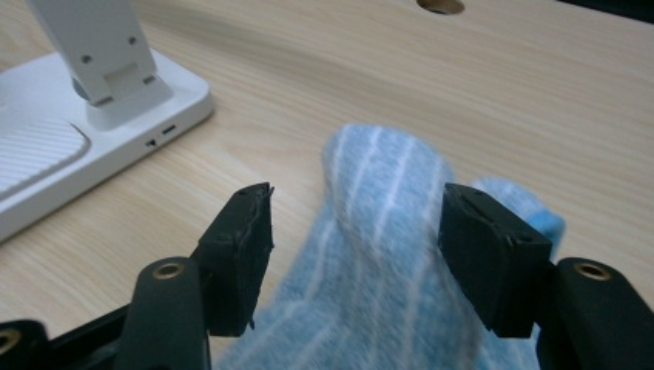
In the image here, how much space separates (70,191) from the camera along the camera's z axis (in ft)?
0.562

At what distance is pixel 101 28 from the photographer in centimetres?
16.1

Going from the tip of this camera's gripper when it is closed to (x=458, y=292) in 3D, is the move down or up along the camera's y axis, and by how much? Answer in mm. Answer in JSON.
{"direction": "down", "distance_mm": 27}

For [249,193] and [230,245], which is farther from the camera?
[249,193]

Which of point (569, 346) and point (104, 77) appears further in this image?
point (104, 77)

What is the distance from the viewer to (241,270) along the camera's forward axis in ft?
0.228

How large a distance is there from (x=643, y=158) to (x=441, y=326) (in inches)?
8.09

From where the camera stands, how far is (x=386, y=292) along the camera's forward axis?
0.107 m

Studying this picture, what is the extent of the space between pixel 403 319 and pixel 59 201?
6.90 inches

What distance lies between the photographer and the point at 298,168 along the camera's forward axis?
195 millimetres

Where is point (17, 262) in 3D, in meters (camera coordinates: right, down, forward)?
(-0.141, 0.036, 0.152)

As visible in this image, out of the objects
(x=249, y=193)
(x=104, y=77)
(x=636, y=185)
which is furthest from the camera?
(x=636, y=185)

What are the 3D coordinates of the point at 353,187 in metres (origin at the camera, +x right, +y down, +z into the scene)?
(0.011, 0.001, 0.135)

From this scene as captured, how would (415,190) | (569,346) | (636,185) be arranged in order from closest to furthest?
(569,346), (415,190), (636,185)

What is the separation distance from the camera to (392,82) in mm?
252

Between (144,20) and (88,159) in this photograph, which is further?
(144,20)

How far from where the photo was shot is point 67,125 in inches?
7.09

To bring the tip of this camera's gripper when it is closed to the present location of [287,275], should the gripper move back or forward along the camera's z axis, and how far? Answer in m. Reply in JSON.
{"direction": "forward", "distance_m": 0.042}

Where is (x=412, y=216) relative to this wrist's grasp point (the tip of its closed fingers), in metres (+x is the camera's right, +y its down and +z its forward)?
(0.020, 0.004, 0.001)

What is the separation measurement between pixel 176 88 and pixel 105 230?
0.312 feet

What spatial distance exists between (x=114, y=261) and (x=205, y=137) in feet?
0.282

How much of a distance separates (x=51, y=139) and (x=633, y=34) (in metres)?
0.477

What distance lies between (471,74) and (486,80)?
13mm

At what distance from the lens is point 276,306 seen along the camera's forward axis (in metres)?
0.145

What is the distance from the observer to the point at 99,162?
176mm

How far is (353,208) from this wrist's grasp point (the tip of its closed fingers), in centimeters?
1.9

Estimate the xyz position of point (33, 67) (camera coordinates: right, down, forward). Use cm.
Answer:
(-19.3, -7.8, 22.0)
